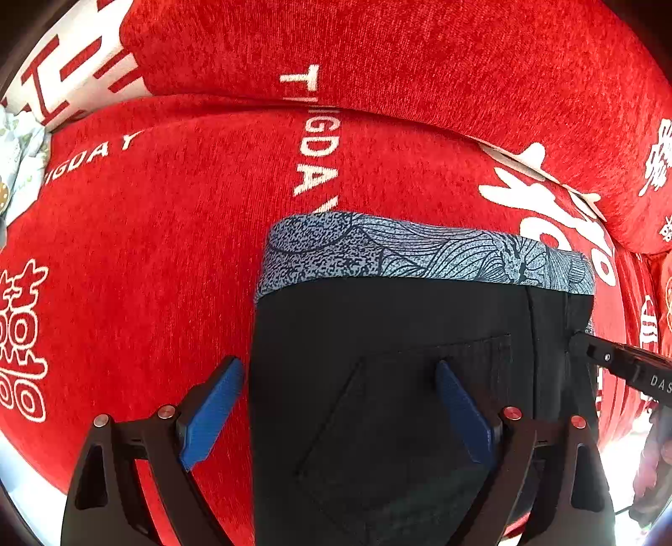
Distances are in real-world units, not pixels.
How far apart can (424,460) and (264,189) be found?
0.628ft

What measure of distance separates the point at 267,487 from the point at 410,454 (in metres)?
0.06

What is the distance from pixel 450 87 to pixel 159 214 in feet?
0.83

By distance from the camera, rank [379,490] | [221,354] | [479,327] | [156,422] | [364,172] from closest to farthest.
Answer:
[156,422]
[379,490]
[479,327]
[221,354]
[364,172]

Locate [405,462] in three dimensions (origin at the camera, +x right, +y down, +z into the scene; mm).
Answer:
(29, 74, 88)

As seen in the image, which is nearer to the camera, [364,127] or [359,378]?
[359,378]

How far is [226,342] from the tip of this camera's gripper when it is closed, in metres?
0.07

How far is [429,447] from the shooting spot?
91 mm

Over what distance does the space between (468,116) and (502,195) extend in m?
0.09

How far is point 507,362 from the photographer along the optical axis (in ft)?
0.36

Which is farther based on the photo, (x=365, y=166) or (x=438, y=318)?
(x=365, y=166)

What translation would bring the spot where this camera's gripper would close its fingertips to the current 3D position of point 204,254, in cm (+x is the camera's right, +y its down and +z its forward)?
(-8.9, -5.6, 2.8)

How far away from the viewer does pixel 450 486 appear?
0.09 meters

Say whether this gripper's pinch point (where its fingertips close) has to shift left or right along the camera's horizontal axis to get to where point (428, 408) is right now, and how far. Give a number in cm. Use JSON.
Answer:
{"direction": "right", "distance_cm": 3.9}

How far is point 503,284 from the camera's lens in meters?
0.12

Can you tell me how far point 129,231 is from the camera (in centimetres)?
15.2

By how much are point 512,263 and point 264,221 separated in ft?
0.51

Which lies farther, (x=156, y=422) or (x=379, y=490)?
(x=379, y=490)

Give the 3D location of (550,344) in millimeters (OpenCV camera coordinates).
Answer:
(129, 35, 115)

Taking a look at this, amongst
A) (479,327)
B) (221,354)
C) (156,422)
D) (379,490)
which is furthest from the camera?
(221,354)

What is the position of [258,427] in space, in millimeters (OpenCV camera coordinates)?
(-32, 58, 92)

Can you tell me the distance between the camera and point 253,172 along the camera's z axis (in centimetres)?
17.9

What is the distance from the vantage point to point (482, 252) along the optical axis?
0.11 m

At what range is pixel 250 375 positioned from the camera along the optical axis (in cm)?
10.2

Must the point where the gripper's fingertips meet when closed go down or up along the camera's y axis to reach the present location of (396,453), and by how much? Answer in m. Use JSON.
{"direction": "down", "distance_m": 0.034}

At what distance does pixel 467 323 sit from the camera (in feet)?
0.36
